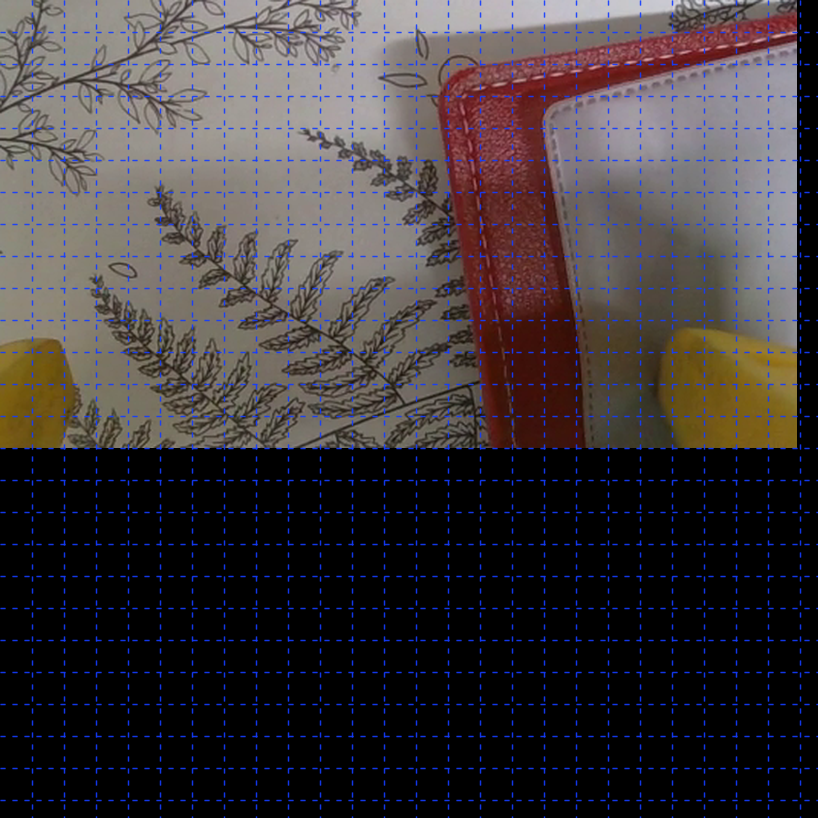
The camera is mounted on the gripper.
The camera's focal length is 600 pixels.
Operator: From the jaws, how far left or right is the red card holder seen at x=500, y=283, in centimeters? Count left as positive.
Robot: -2.1
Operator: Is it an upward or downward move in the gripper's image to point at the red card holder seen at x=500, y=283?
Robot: up
